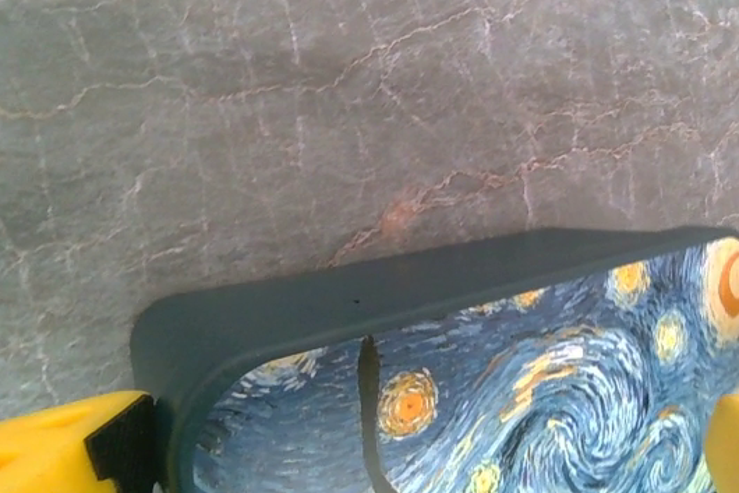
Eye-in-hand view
lateral correction for the Starry Night tin seen at [508, 393] ... Right by 1.6 centimetres
the Starry Night tin seen at [508, 393] depth along approach from the gripper tips ... 1.8 centimetres
